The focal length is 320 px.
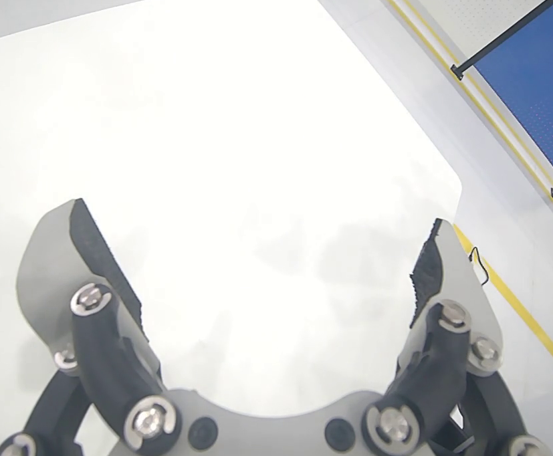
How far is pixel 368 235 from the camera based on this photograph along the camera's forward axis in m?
0.476

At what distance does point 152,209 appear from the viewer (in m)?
0.309

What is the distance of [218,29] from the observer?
436 mm

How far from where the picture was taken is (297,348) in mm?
351

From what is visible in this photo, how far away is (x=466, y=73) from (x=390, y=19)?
0.826 metres

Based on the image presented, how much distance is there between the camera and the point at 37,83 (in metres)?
0.283

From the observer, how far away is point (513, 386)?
158.6 cm

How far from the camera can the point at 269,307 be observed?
347 mm

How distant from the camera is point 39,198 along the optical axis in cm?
25.9

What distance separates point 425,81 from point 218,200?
2.531 meters

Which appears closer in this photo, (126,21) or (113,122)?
(113,122)

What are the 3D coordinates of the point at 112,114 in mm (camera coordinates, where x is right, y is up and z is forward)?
(-168, 116, 315)

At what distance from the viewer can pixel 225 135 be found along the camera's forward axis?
38.7 cm

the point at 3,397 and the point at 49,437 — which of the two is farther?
the point at 3,397

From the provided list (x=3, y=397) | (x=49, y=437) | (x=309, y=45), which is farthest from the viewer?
(x=309, y=45)

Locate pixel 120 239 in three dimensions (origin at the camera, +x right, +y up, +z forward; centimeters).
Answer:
(-14.0, -1.0, 28.5)

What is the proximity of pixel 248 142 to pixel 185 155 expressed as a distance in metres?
0.090

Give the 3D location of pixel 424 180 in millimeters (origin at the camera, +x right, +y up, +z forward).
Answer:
(288, 92, 615)

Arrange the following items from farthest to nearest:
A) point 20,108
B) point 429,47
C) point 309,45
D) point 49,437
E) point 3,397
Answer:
1. point 429,47
2. point 309,45
3. point 20,108
4. point 3,397
5. point 49,437

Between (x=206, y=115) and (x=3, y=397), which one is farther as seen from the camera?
(x=206, y=115)

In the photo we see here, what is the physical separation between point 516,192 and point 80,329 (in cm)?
301.4

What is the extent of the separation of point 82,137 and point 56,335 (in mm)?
266

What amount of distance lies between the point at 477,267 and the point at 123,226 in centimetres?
195.6
